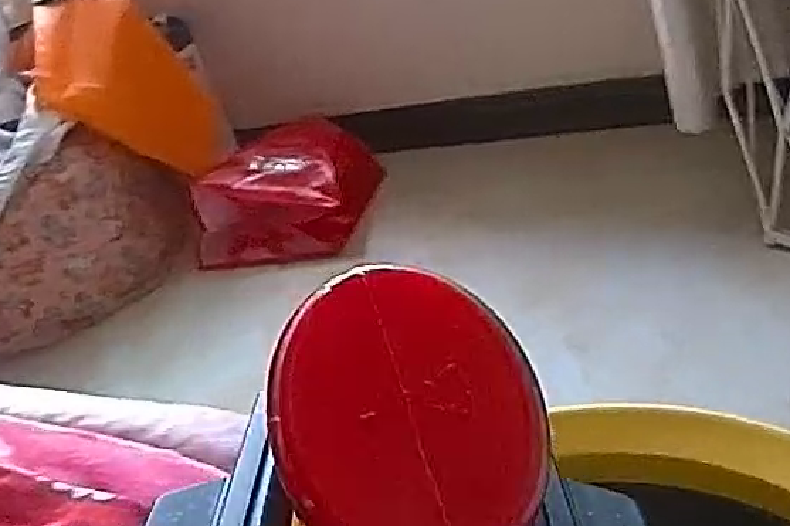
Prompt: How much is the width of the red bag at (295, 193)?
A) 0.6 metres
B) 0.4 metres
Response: B

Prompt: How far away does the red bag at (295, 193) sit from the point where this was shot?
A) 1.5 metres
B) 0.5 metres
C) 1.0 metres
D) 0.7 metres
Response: A

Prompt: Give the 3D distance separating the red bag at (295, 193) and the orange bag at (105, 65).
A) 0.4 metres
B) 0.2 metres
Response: A

